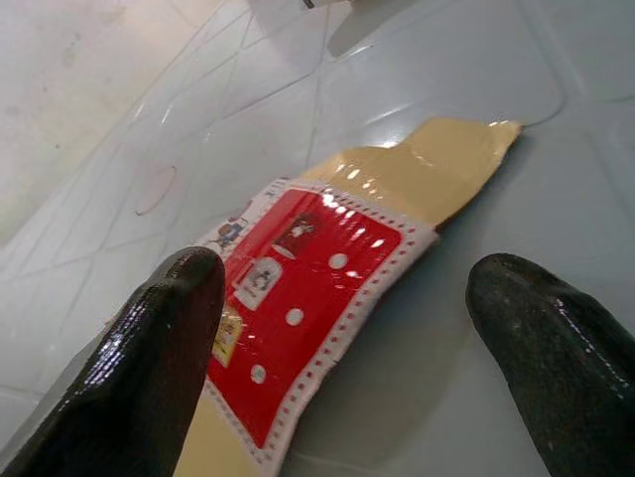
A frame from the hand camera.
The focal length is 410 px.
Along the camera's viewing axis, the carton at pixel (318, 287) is 12.2 centimeters out.
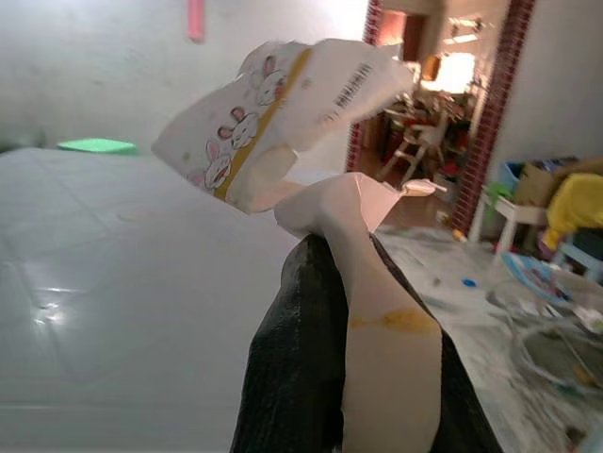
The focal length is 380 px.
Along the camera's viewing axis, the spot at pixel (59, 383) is 26.6 centimeters out.
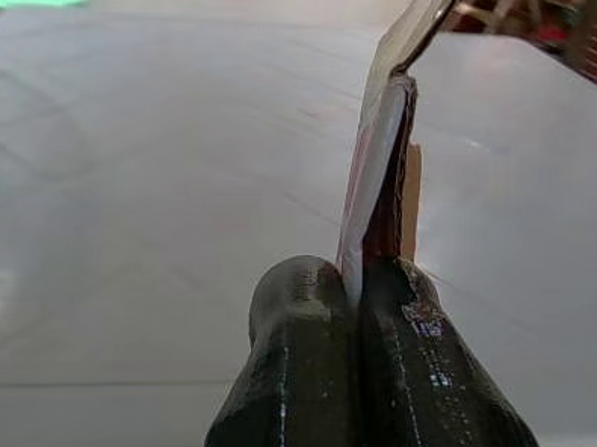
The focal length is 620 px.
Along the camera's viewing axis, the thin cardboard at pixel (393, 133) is 8.7 centimeters out.
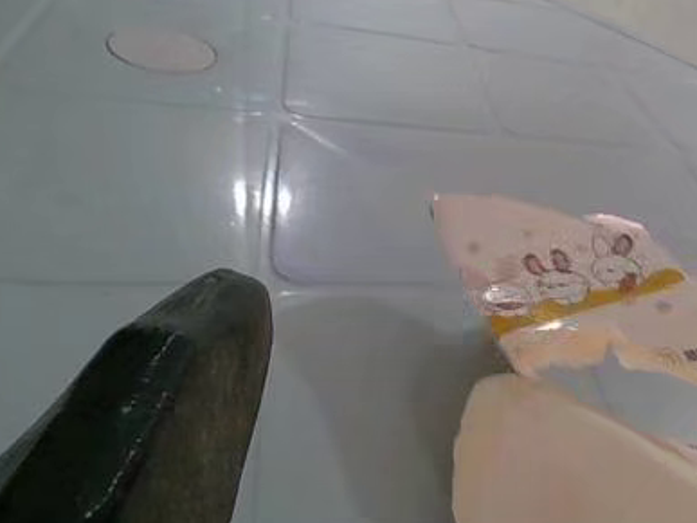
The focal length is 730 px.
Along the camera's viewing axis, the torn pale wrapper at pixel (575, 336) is 18.3 centimeters out.
